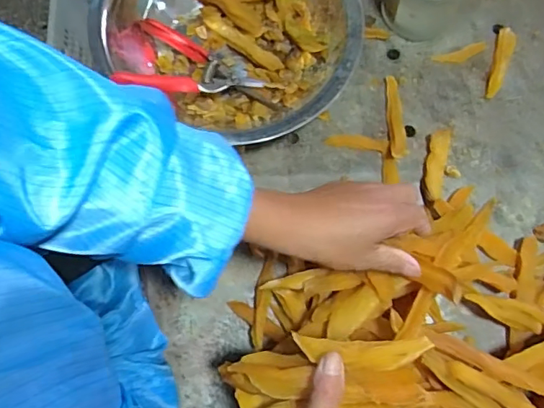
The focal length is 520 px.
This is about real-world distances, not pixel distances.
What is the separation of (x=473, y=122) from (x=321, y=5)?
217 mm

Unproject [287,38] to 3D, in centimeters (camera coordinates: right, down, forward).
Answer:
(1.8, -18.9, 59.1)

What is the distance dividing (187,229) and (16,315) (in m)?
0.120

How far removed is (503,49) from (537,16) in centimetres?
7.5

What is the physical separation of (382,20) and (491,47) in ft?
0.422

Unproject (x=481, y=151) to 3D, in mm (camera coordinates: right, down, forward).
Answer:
(230, -58, 563)

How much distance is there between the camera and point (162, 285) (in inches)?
21.21

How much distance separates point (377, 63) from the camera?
60.2cm

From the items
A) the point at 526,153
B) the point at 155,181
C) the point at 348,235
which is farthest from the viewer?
the point at 526,153

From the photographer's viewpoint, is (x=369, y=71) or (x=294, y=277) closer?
(x=294, y=277)

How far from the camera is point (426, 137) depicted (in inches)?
22.43

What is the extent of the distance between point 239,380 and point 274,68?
34.2 centimetres

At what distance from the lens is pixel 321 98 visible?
1.688 feet

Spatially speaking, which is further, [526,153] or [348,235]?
[526,153]

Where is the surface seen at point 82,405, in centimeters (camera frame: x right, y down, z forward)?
(-8.3, 8.9, 22.9)

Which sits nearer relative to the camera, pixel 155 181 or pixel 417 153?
pixel 155 181

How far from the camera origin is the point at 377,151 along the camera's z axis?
0.566 meters

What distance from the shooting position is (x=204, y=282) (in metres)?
0.351

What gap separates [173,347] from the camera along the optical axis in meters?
0.524

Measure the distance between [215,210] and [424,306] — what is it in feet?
0.718

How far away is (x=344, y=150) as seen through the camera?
0.570 meters

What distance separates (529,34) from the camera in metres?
0.605

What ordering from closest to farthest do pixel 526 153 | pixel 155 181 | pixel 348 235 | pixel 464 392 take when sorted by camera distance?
pixel 155 181 < pixel 348 235 < pixel 464 392 < pixel 526 153
